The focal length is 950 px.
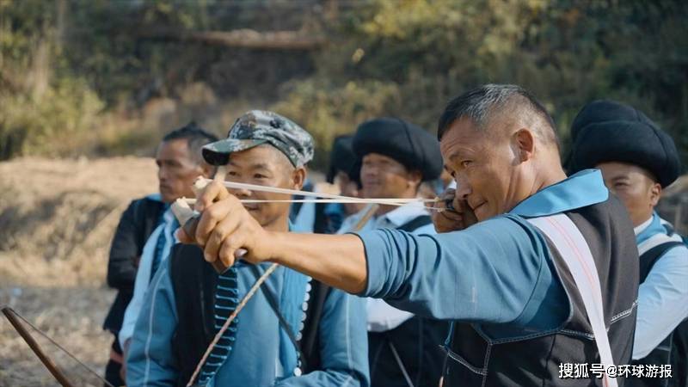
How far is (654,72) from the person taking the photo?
13.5 metres

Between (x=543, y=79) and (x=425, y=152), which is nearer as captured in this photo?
(x=425, y=152)

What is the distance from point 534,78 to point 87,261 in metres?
7.69

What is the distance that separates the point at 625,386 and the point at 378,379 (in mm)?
1189

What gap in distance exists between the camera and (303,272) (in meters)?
2.00

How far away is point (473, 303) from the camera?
2119 millimetres

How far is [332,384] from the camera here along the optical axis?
315 centimetres

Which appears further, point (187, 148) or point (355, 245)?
point (187, 148)

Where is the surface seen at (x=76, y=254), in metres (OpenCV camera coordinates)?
(-3.33, 0.77, 11.81)

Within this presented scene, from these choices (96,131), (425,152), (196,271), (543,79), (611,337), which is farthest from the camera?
(96,131)

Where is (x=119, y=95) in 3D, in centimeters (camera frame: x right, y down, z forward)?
(-485, -213, 2045)

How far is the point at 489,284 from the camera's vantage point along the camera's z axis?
6.95ft

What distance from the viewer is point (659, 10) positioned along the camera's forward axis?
13938 mm

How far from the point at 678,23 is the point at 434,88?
4.36m

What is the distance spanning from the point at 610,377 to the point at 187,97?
61.7 feet

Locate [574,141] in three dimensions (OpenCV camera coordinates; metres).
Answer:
(0.99, -0.22, 4.06)

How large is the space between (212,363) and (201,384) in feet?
0.26

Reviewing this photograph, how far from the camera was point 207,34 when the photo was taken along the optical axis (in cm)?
2139

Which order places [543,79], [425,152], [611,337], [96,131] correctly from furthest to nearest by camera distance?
[96,131], [543,79], [425,152], [611,337]

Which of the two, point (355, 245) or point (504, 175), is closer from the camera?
point (355, 245)

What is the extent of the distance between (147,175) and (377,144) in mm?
10176

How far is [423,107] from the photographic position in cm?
1642

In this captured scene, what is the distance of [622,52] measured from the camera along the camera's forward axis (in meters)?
14.5
